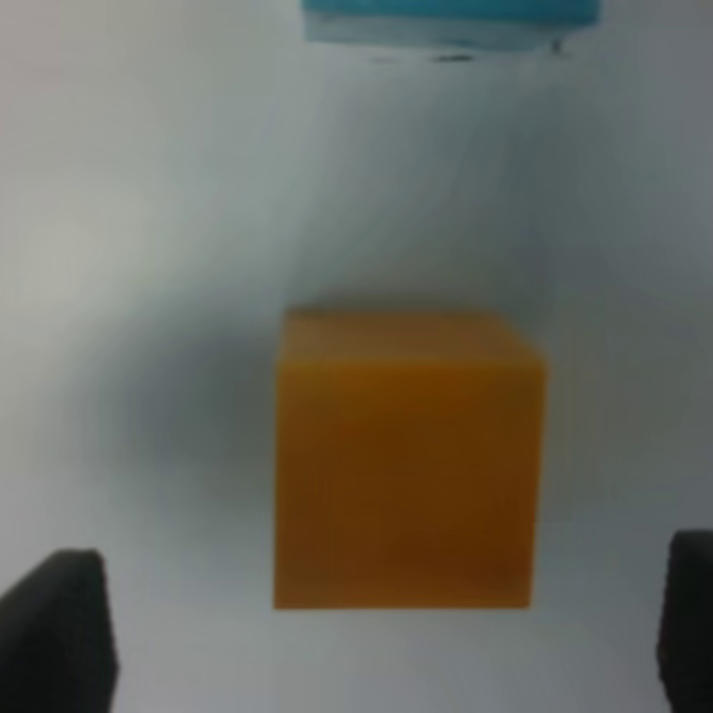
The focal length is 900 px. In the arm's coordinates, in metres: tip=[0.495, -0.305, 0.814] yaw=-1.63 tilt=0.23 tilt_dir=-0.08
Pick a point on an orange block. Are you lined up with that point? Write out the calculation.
Orange block: at (412, 412)
Where the gripper would land: (360, 545)
Error right in the image ~ 0.007 m
Error up in the image ~ 0.020 m
Image right, in the arm's axes = (cos(yaw), sin(yaw)) = (cos(-1.63), sin(-1.63)) = (-0.059, -0.998)
Image up, in the arm's axes = (-sin(yaw), cos(yaw)) = (0.998, -0.059)
Move = error right * image right + error up * image up = 0.007 * (-0.059, -0.998) + 0.020 * (0.998, -0.059) = (0.020, -0.008) m
Target = tip + move = (0.495, -0.305) + (0.020, -0.008) = (0.515, -0.313) m
Distance to move = sqrt(0.020**2 + (-0.008)**2) = 0.022 m
Lined up (within 0.02 m)? 0.022 >= 0.02, so no
